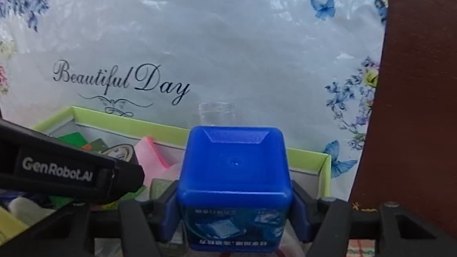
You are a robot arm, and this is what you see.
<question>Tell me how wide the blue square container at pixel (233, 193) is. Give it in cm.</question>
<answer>Something like 4.7 centimeters.</answer>
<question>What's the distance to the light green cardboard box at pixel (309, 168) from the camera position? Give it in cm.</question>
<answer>That's 23.8 centimeters.</answer>
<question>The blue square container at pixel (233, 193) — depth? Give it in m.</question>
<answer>Close to 0.114 meters.</answer>
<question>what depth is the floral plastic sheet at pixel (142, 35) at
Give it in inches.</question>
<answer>It's roughly 9.5 inches from the lens.</answer>
